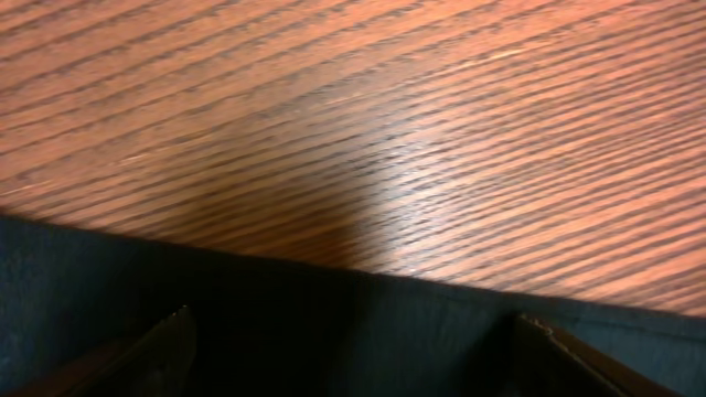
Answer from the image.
- the dark cloth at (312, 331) lateral displacement from the fingertips: 0.4 inches to the left
